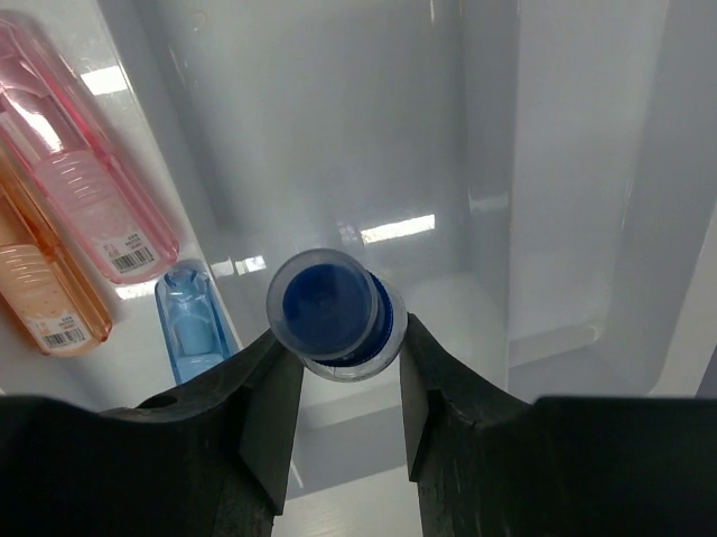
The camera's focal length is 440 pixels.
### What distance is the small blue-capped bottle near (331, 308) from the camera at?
approximately 95 millimetres

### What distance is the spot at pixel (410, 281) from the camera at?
approximately 201 millimetres

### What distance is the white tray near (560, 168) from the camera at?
approximately 189 millimetres

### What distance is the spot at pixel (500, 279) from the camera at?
approximately 210 millimetres

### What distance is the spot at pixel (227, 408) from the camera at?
approximately 71 millimetres

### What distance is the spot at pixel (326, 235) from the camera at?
approximately 178 millimetres

